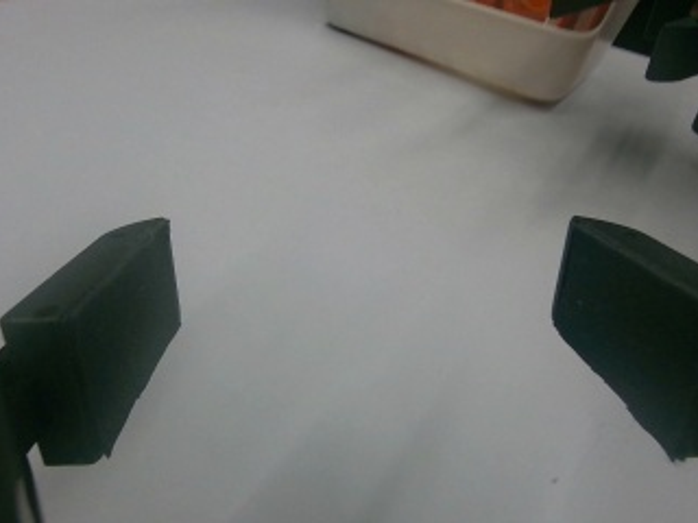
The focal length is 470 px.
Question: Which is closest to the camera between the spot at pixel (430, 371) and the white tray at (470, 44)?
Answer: the spot at pixel (430, 371)

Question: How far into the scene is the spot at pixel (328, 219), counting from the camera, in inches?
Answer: roughly 8.4 in

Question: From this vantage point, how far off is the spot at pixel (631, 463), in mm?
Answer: roughly 149 mm

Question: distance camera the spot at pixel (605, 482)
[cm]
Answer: roughly 14.2 cm

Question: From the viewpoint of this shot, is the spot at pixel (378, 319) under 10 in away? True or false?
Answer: true

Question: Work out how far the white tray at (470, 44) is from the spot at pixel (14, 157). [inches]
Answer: roughly 11.6 in

